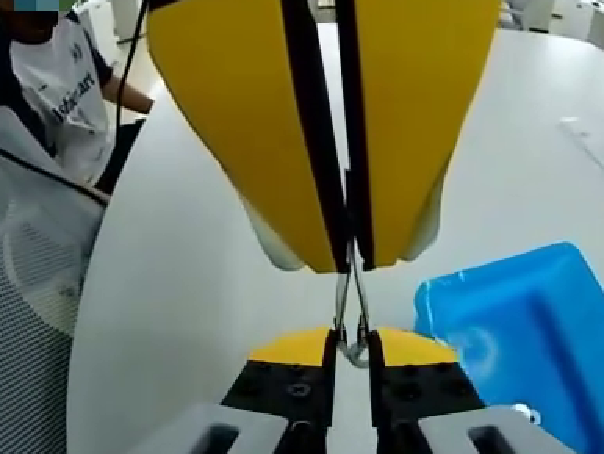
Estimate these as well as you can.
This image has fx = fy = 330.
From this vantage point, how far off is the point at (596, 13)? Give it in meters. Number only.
1.46
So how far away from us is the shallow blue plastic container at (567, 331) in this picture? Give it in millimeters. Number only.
168
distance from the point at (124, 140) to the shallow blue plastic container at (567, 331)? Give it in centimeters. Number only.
102
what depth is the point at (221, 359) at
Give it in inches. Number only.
8
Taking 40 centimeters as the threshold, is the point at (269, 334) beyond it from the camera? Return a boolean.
false
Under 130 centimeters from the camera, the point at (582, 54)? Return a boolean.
true
